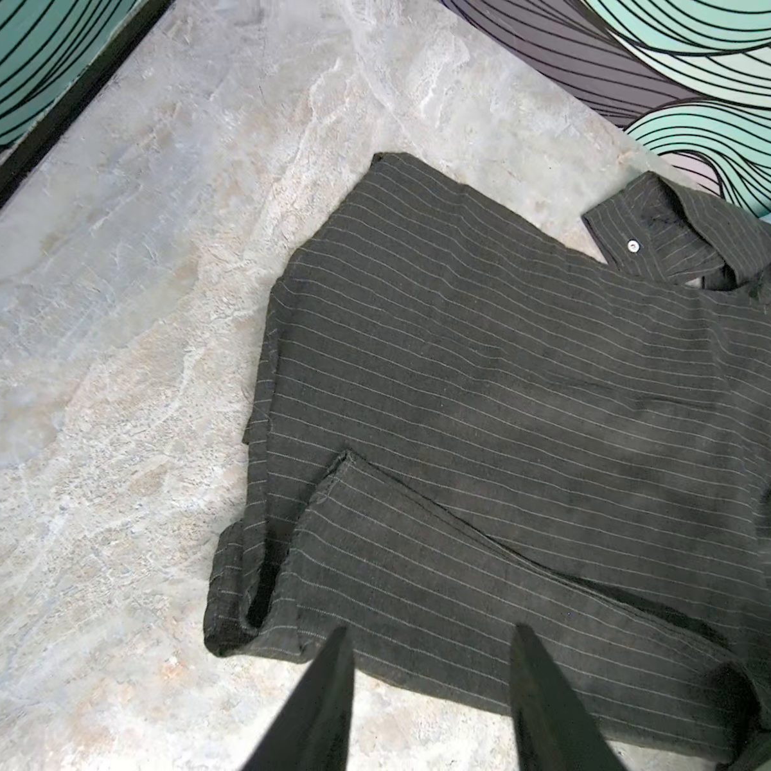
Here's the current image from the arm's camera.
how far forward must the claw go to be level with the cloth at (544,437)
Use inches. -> about 9.3 inches
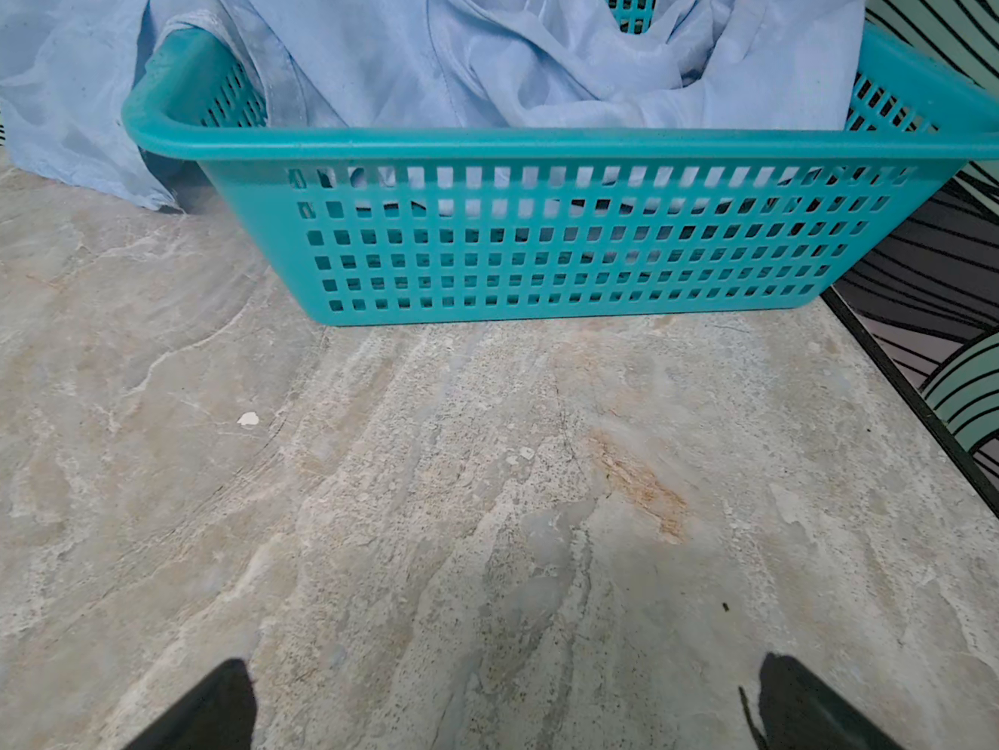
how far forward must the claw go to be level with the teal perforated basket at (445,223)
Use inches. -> about 6.1 inches
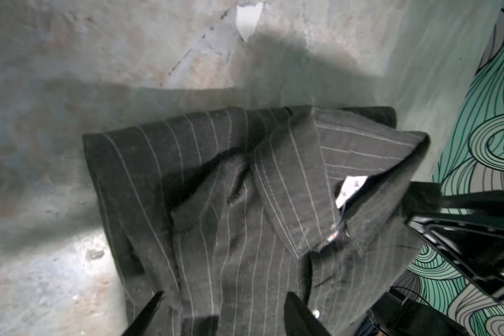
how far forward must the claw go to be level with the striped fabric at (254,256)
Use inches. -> about 1.8 inches
